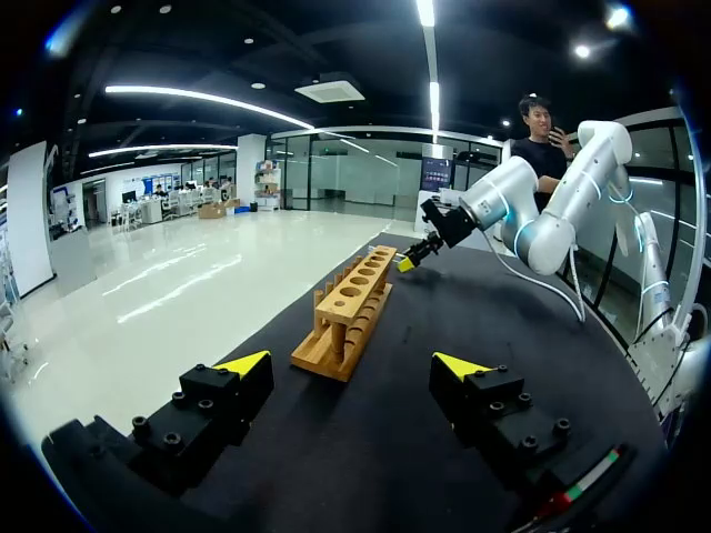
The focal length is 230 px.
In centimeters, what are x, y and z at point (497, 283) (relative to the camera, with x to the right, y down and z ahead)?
(34.9, 3.3, 52.7)

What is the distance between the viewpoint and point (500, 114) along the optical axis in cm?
287.9

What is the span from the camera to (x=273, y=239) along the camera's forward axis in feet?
12.338

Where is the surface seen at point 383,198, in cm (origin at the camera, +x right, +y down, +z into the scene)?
(55.6, -175.6, 544.3)

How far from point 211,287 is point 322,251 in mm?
1657

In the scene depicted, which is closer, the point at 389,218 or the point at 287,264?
the point at 287,264

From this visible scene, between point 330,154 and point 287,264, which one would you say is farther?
point 330,154

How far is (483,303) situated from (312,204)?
5.630m

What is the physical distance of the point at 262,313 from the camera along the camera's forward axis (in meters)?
1.784

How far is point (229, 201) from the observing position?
5361mm

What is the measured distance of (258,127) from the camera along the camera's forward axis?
4683 mm

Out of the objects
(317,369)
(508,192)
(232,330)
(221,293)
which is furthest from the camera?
(221,293)

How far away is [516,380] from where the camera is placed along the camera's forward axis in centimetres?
6.9

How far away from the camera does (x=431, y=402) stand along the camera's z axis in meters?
0.204

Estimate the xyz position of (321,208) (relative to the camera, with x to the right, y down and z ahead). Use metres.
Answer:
(-0.958, -1.538, 5.539)

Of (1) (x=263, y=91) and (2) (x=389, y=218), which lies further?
(2) (x=389, y=218)

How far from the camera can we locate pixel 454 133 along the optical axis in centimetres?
431.5

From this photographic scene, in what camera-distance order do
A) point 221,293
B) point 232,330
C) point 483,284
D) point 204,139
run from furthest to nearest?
point 204,139
point 221,293
point 232,330
point 483,284

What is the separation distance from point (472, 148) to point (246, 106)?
4.896 metres

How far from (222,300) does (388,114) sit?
455.9 cm

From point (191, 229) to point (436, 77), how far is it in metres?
5.492

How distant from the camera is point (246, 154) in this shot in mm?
5304

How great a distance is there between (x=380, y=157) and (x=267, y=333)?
5.648 m
